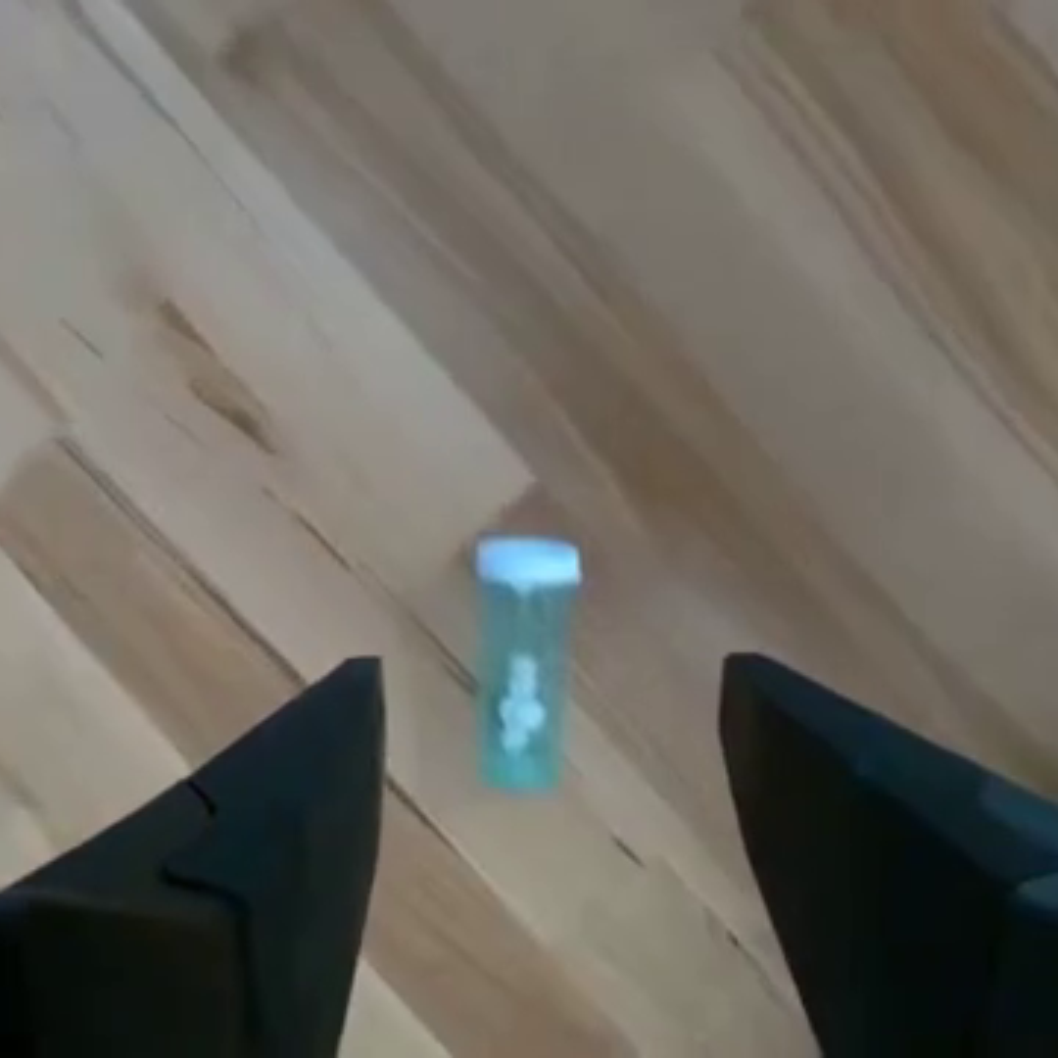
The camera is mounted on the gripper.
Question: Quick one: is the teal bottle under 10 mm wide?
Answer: no

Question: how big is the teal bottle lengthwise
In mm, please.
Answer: 74

